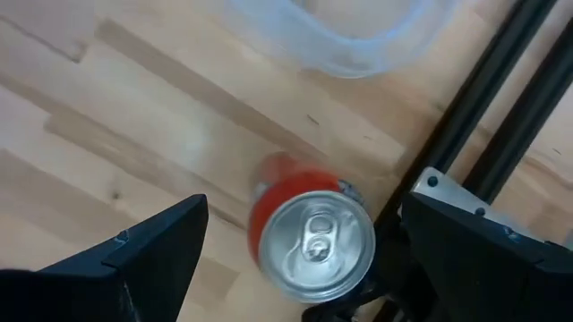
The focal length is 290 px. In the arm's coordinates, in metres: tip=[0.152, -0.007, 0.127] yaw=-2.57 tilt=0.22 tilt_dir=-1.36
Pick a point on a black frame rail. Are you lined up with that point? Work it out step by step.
Black frame rail: at (523, 119)
Where the gripper would land: (303, 194)
Gap right in the image ≈ 0.209 m
Gap up in the image ≈ 0.033 m
Image right, in the arm's axes = (cos(yaw), sin(yaw)) = (cos(-2.57), sin(-2.57)) = (-0.841, -0.541)
Image up, in the arm's axes = (-sin(yaw), cos(yaw)) = (0.541, -0.841)
Move = gap right × image right + gap up × image up = 0.209 × (-0.841, -0.541) + 0.033 × (0.541, -0.841) = (-0.158, -0.141) m
New position = tip + move = (0.152, -0.007) + (-0.158, -0.141) = (-0.006, -0.148) m
Length of the move = √((-0.158)² + (-0.141)²) = 0.212 m
Lined up (within 0.02 m)? 0.212 ≥ 0.02, so no
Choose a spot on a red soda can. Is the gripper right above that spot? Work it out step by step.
Red soda can: at (312, 237)
Where the gripper would land: (303, 194)
Gap right in the image ≈ 0.004 m
Gap up in the image ≈ -0.020 m
Image right, in the arm's axes = (cos(yaw), sin(yaw)) = (cos(-2.57), sin(-2.57)) = (-0.841, -0.541)
Image up, in the arm's axes = (-sin(yaw), cos(yaw)) = (0.541, -0.841)
Move = gap right × image right + gap up × image up = 0.004 × (-0.841, -0.541) + (-0.020) × (0.541, -0.841) = (-0.014, 0.015) m
New position = tip + move = (0.152, -0.007) + (-0.014, 0.015) = (0.138, 0.008) m
Length of the move = √((-0.014)² + 0.015²) = 0.021 m
Lined up (within 0.02 m)? 0.021 ≥ 0.02, so no
